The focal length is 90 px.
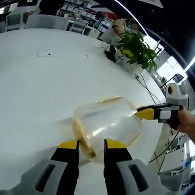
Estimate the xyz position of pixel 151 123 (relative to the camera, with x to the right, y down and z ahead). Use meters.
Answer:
(0.304, 0.140, 0.398)

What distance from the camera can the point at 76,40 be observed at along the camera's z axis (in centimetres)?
55.8

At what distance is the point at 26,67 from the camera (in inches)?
7.80

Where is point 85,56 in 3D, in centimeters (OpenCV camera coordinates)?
(-6.4, -22.2, 42.6)

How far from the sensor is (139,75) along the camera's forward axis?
83.9 centimetres

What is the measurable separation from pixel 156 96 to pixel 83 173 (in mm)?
951

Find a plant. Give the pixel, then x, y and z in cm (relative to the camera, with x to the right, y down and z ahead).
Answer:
[137,48], at (29.6, -35.4, 50.5)

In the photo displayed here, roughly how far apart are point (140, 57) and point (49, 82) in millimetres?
610

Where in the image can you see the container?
(106, 124)

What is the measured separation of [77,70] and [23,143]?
30.0 centimetres

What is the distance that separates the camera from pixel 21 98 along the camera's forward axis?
0.147 m

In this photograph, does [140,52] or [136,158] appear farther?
[140,52]

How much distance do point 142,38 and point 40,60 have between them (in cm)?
70.5

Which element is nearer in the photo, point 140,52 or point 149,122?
point 149,122

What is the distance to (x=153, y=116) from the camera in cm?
17.5

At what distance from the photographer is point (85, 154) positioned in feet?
0.344

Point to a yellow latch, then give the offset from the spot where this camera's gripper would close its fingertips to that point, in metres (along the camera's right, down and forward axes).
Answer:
(82, 136), offset (-0.010, -0.001, -0.011)

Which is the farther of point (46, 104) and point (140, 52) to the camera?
point (140, 52)

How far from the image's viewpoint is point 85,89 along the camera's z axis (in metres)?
0.277

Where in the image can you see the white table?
(16, 93)

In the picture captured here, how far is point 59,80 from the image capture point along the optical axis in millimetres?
243
